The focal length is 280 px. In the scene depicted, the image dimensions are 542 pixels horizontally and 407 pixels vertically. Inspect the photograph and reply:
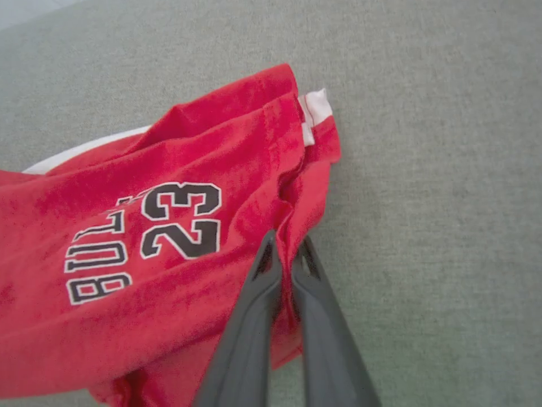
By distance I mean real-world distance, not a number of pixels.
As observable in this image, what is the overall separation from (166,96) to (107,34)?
0.14m

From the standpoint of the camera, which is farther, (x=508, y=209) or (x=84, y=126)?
(x=84, y=126)

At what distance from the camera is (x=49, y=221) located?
0.17 meters

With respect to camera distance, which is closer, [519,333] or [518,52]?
[519,333]

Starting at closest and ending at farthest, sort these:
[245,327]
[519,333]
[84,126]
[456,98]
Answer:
[245,327]
[519,333]
[456,98]
[84,126]

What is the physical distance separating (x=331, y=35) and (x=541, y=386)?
0.22m

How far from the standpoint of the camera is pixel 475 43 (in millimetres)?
161

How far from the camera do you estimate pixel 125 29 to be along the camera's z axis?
276mm

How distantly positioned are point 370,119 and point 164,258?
13.2 cm

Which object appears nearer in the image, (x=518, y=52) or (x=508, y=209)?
(x=508, y=209)

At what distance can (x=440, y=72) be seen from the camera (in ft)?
0.52

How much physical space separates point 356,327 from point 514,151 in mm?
116

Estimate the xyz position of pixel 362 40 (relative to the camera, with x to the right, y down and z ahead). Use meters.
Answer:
(0.060, -0.107, 0.185)

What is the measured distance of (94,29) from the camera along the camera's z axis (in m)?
0.30

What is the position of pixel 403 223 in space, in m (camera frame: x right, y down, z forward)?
(0.064, 0.009, 0.129)

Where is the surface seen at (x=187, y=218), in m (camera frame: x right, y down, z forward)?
(-0.042, 0.008, 0.142)

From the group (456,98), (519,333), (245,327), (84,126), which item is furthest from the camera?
(84,126)

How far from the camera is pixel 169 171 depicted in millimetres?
161

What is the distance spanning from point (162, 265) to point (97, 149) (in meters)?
0.10

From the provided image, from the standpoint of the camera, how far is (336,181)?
0.15 meters

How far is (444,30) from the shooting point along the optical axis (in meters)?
0.17

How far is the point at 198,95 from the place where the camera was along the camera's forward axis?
0.20m

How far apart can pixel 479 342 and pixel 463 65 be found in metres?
0.15
